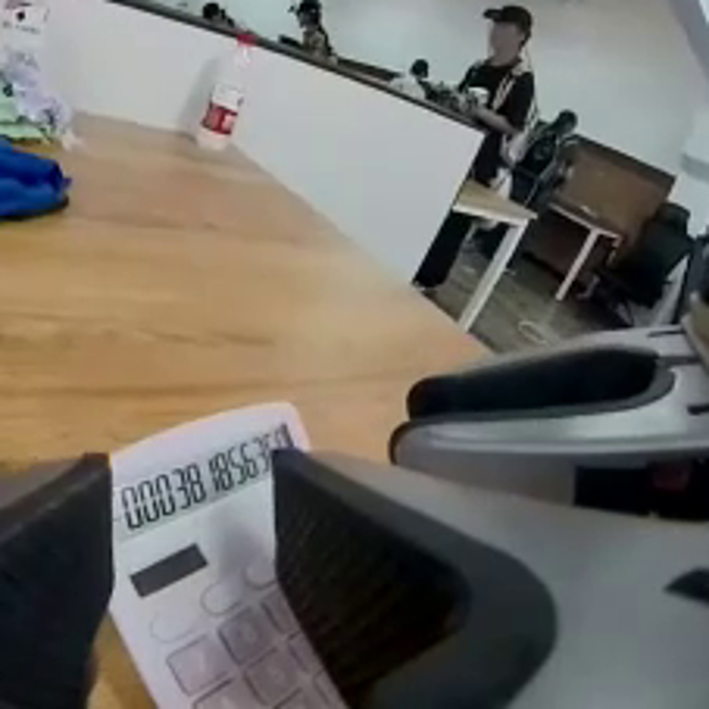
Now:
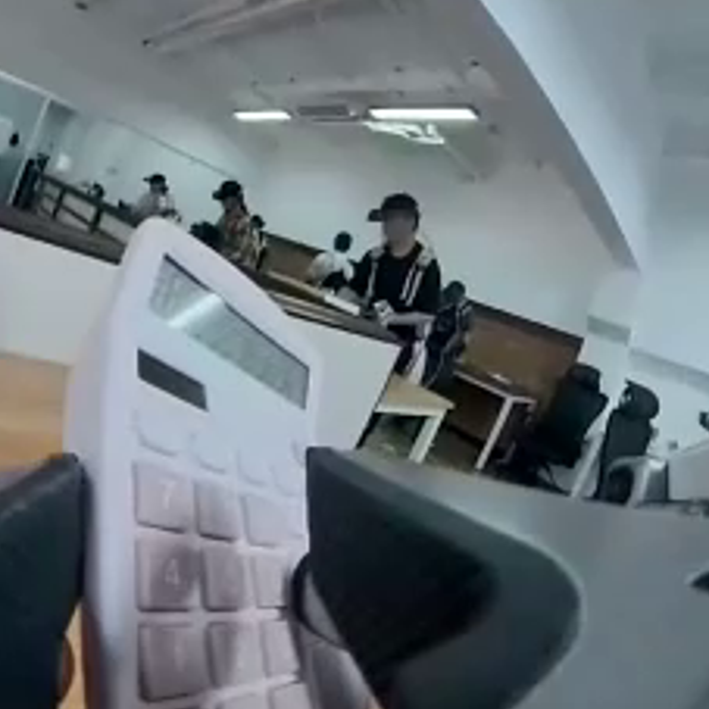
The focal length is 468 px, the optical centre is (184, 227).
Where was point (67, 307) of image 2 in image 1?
[157, 67]
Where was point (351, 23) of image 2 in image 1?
out of view
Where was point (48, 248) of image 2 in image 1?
[136, 13]
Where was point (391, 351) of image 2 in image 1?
[474, 137]
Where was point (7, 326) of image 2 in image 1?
[100, 90]
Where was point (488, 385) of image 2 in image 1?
[575, 216]
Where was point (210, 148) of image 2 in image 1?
out of view
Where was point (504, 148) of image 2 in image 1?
out of view
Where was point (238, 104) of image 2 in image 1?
out of view
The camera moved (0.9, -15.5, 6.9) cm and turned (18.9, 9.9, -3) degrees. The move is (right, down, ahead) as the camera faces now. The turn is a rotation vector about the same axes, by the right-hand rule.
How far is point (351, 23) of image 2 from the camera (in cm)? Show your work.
In image 1: out of view, so can't triangulate
Estimated depth ≈ 394.6 cm
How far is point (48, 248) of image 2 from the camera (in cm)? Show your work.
In image 1: (136, 13)
Lens distortion: too large to triangulate
Estimated depth ≈ 78.5 cm
